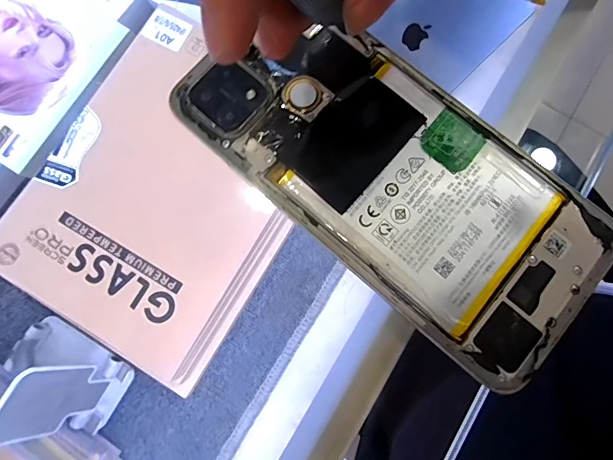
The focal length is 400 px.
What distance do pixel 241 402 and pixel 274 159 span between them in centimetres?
33.3

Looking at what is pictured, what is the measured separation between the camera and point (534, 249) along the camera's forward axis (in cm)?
13.5

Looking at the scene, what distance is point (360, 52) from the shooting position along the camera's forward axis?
14.7cm

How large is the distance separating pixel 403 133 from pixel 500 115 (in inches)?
2.04

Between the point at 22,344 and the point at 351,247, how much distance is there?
1.317ft

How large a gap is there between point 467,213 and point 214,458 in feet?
1.237

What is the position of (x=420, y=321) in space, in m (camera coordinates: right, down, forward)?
(0.040, 0.031, 0.138)

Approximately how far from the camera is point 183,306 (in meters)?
0.355

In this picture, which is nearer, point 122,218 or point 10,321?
point 122,218

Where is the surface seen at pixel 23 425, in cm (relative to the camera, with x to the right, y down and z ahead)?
(-22.4, 15.4, 36.6)

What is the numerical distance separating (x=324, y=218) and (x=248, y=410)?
0.329 meters

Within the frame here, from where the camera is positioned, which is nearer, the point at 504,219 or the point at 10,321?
the point at 504,219

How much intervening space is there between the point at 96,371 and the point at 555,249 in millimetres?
404

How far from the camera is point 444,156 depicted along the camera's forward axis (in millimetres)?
140

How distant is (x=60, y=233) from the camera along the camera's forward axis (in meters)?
0.370

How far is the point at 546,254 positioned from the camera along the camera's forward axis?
5.28 inches

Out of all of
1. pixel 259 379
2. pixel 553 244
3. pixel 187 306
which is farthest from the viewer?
pixel 259 379

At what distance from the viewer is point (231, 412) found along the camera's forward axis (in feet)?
1.362

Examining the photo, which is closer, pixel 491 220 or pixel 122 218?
pixel 491 220

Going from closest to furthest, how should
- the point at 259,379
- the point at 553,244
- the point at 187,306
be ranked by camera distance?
the point at 553,244
the point at 187,306
the point at 259,379

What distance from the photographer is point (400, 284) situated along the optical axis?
0.138m

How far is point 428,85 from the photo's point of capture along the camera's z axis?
145mm

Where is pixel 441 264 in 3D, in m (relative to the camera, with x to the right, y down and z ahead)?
(0.048, 0.011, 0.137)
